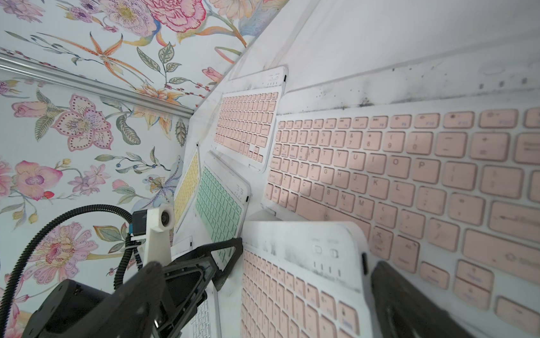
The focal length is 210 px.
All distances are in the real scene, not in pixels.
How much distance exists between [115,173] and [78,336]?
0.769 meters

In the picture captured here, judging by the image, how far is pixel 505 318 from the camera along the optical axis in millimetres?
113

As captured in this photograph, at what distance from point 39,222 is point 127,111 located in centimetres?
37.3

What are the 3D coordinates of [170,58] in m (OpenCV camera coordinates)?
(-0.263, -0.270, 0.539)

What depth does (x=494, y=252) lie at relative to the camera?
11.1 centimetres

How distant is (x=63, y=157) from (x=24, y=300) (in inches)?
13.81

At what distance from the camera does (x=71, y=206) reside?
620 millimetres

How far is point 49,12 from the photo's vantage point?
16.47 inches

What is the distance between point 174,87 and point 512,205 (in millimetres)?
750

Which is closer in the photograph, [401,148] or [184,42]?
[401,148]

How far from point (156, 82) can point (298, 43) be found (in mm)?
546

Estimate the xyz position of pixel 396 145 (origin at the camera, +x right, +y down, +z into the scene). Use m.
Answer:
(0.090, -0.016, 0.154)

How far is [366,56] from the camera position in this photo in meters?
0.193

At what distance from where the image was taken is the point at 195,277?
0.230 meters

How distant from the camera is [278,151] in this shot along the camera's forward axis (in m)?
0.272

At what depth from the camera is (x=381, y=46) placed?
0.596 feet

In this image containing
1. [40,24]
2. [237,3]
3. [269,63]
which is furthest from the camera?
[40,24]

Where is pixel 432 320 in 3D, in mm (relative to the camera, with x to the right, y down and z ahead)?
(48, 41, 67)

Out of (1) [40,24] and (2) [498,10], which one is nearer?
(2) [498,10]

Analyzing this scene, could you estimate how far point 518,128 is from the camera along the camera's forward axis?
4.25 inches

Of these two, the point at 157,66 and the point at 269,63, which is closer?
the point at 269,63

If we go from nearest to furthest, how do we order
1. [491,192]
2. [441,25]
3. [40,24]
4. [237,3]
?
[491,192]
[441,25]
[237,3]
[40,24]

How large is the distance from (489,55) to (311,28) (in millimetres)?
196
